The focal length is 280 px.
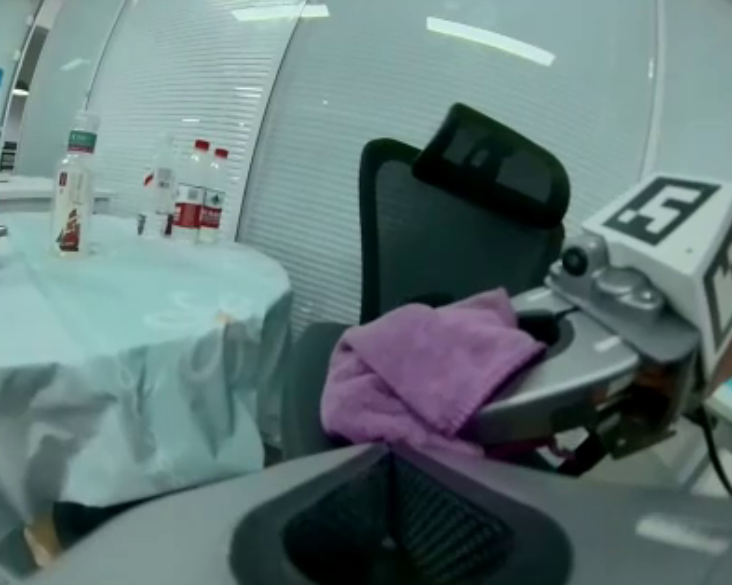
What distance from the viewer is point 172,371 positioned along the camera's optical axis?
0.22 metres

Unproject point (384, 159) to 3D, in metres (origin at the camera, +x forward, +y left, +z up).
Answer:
(0.535, -0.036, 0.267)

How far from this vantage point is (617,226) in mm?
126

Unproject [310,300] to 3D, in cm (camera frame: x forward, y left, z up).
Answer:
(85.7, 17.2, -2.5)

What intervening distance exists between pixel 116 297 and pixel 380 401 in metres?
0.32

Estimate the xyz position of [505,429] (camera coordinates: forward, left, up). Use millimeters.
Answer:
(108, -62, -61)

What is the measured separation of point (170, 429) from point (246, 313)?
15.3cm

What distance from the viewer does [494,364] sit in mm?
111

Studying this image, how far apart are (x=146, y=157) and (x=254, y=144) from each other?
52.8 cm

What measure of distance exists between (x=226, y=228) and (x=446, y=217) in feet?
2.19

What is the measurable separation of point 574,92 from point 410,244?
70.9 cm

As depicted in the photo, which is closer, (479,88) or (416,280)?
(416,280)

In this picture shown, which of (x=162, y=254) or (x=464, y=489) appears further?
(x=162, y=254)

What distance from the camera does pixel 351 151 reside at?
761 mm

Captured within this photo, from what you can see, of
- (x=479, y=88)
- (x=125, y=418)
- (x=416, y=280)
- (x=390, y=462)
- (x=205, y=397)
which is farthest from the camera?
(x=479, y=88)

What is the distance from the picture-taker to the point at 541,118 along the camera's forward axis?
2.107 feet

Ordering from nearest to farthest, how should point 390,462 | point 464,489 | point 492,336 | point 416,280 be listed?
1. point 464,489
2. point 390,462
3. point 492,336
4. point 416,280

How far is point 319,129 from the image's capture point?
0.76 metres

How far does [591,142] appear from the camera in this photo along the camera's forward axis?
620 mm

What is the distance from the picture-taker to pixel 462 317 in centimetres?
13.0

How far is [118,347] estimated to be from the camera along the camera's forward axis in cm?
18.5

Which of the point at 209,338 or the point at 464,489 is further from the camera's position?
the point at 209,338

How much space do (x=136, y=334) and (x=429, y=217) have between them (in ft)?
1.70
